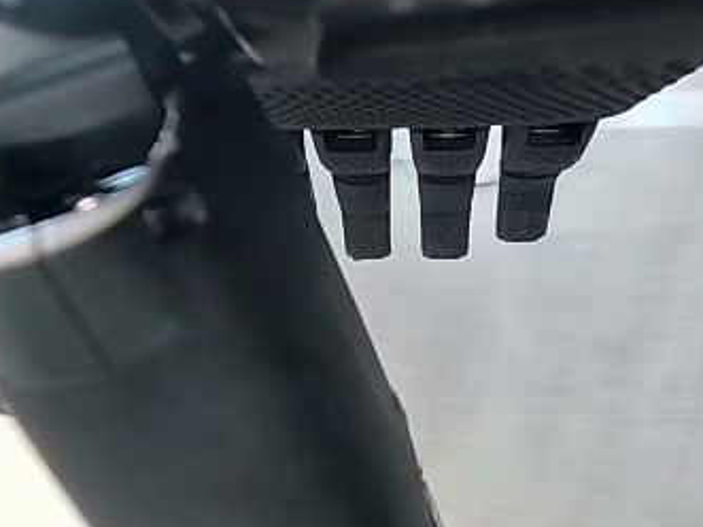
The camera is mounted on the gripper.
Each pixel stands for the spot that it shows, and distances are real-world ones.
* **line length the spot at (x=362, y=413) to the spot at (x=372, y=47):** 36 mm
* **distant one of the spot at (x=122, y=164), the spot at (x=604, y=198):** The spot at (x=604, y=198)
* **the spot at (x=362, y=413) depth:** 66 mm
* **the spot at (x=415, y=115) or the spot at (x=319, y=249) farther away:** The spot at (x=415, y=115)
